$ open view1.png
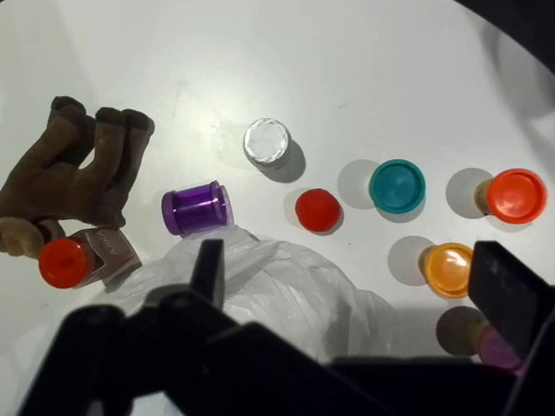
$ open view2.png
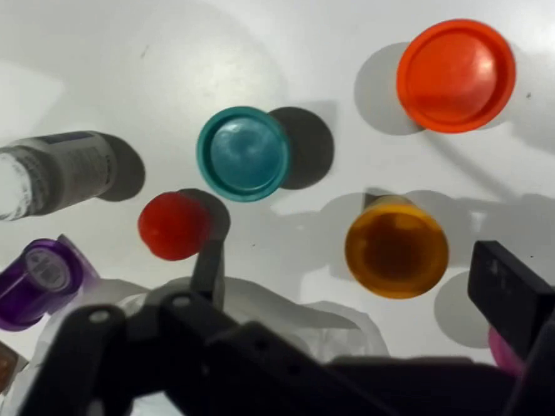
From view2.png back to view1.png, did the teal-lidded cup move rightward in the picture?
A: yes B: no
A

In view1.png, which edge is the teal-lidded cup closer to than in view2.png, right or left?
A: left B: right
B

